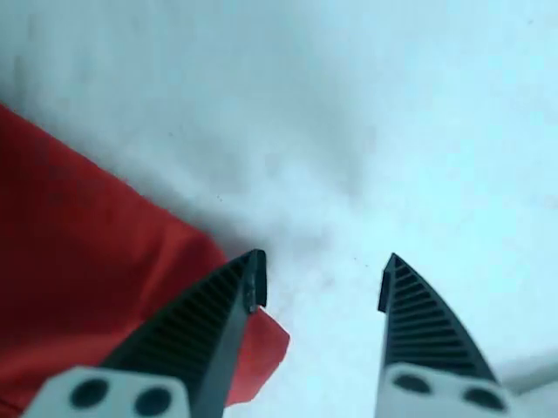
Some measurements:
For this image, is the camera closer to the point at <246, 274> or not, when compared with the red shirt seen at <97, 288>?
yes
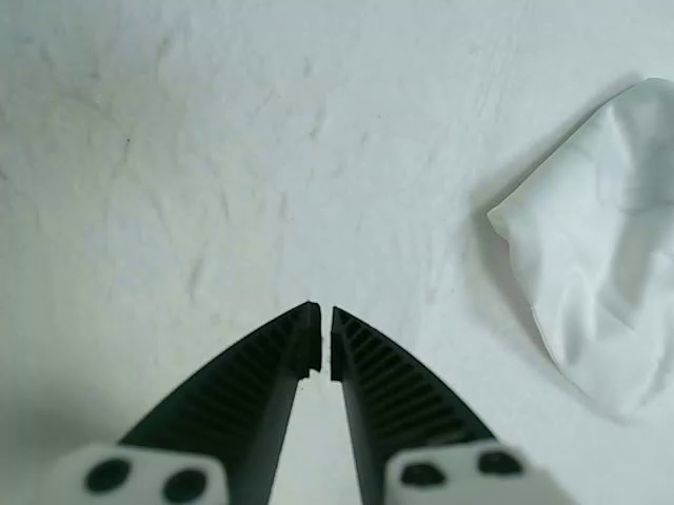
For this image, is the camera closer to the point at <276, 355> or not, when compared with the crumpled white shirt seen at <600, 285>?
yes
